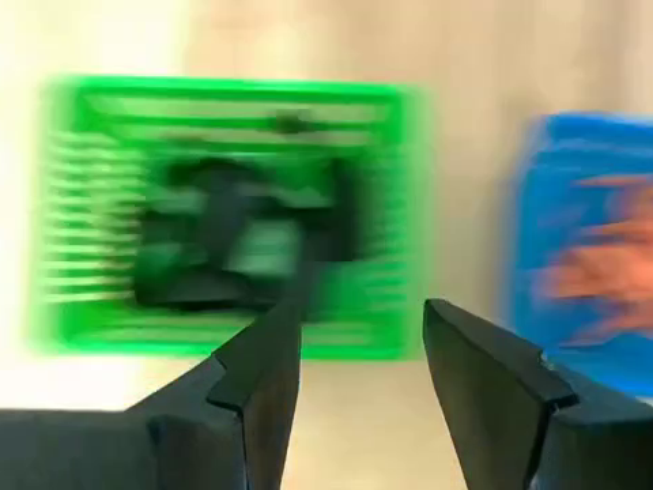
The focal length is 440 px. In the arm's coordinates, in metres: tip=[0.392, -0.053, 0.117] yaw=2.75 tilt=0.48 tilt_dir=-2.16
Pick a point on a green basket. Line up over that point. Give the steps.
Green basket: pixel (127, 121)
Going straight down, the gripper lands at: (323, 316)
Offset right in the picture ≈ -0.091 m
Offset up in the picture ≈ 0.090 m
Picture right, in the arm's axes = (cos(yaw), sin(yaw)) = (cos(2.75), sin(2.75)) = (-0.924, 0.382)
Picture up, in the arm's axes = (-sin(yaw), cos(yaw)) = (-0.382, -0.924)
Move = offset right × picture right + offset up × picture up = -0.091 × (-0.924, 0.382) + 0.090 × (-0.382, -0.924) = (0.050, -0.118) m
Goal = tip + move = (0.392, -0.053) + (0.050, -0.118) = (0.442, -0.171) m
Length of the move = √(0.050² + (-0.118)²) = 0.128 m
Lined up to begin with (within 0.02 m)? 0.128 ≥ 0.02, so no
